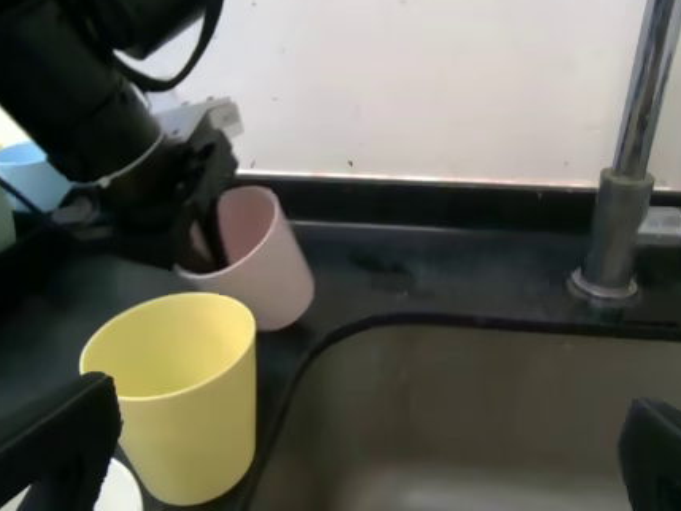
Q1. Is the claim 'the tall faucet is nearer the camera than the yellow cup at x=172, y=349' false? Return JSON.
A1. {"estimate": "yes"}

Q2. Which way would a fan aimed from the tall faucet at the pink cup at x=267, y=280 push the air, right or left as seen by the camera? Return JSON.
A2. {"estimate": "left"}

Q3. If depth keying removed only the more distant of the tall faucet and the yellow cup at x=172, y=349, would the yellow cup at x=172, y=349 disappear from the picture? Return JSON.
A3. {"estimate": "no"}

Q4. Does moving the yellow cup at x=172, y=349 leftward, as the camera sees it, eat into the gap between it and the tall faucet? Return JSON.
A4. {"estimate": "no"}

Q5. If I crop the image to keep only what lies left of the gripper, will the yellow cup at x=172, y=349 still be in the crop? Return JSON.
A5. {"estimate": "yes"}

